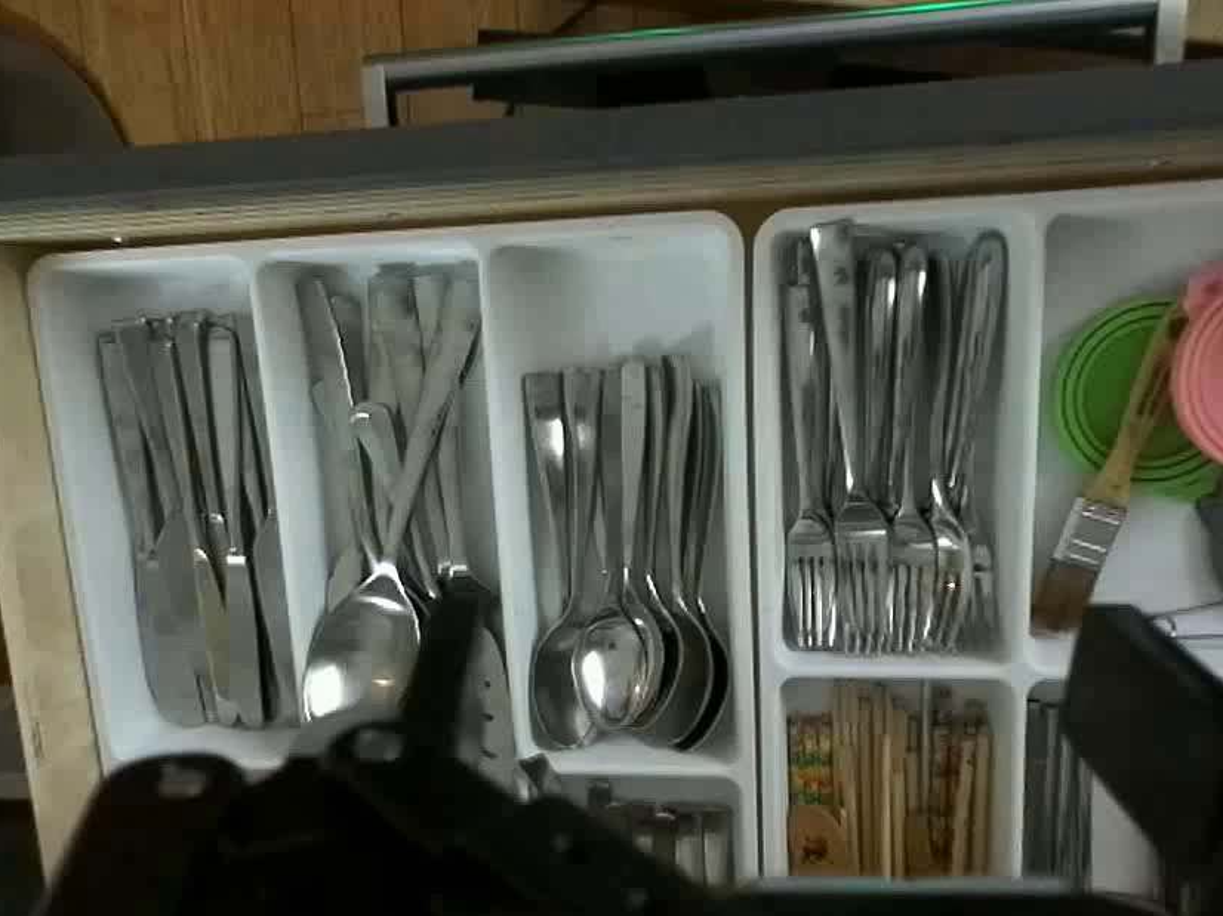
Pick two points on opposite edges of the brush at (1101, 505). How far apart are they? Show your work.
True size ≈ 16.3 cm
Opposite edges: (1047, 631), (1185, 312)
Apparent size = √((1185 - 1047)² + (631 - 312)²) = 348 px
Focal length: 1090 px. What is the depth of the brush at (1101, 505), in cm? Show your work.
Distance from the camera = focal length · true size / apparent size = 1090 · 16.3 / 348 = 51.1 cm
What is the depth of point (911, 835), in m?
0.584
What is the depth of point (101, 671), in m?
0.601
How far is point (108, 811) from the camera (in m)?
0.104
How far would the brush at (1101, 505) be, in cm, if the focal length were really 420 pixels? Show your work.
Distance from the camera = focal length · true size / apparent size = 420 · 16.3 / 348 = 19.7 cm
